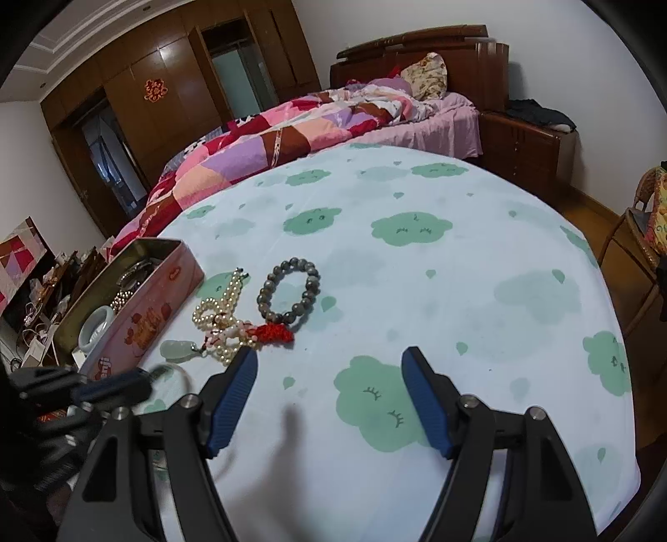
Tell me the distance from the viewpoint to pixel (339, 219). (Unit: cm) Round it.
25 cm

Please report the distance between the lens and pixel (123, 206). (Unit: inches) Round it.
121 in

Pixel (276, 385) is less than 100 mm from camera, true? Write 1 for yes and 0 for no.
0

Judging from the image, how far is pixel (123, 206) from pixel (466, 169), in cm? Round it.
462 cm

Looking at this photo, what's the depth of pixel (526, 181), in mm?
998 mm

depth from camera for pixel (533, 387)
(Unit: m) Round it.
0.09 m

